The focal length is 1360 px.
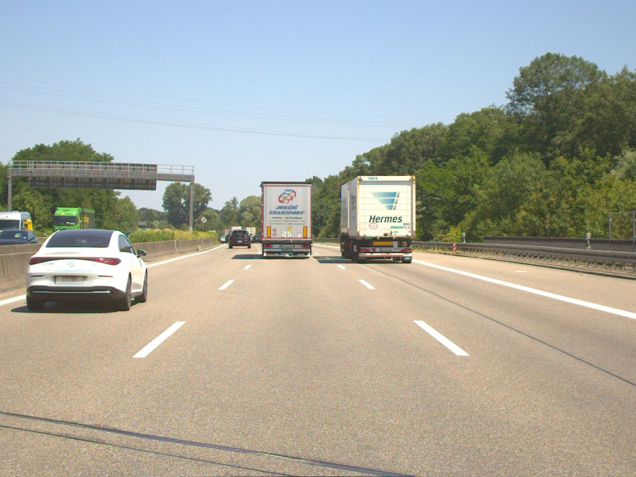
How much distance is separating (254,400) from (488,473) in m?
4.13

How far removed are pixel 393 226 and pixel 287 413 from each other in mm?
46938

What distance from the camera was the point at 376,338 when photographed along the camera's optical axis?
19.9 m

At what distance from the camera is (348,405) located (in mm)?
12304

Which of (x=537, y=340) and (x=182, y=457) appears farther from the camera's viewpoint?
(x=537, y=340)

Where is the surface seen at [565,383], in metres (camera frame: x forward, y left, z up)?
(14.00, -2.54, -1.48)

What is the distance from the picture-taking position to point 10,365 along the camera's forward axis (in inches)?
622

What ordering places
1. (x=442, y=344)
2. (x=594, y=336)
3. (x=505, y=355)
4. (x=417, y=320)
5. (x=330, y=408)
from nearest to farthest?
(x=330, y=408), (x=505, y=355), (x=442, y=344), (x=594, y=336), (x=417, y=320)

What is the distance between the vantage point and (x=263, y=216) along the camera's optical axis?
67.0m

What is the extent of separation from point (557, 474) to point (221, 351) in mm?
9384

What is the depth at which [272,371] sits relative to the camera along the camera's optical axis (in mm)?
15167

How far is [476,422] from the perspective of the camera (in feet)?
36.7

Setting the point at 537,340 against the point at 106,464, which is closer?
the point at 106,464

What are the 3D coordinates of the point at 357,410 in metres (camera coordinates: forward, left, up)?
(11.91, -0.35, -1.50)

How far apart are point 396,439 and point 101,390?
416 cm

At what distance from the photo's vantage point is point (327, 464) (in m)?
9.18

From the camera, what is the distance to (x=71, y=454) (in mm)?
9504

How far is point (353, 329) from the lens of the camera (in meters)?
21.6

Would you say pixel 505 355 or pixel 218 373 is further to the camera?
pixel 505 355

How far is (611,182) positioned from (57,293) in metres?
58.4

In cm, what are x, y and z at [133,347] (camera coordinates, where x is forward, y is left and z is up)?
(1823, 248, -145)

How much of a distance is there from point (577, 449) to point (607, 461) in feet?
1.70

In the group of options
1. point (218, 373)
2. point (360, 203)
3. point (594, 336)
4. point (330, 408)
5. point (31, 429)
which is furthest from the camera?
point (360, 203)
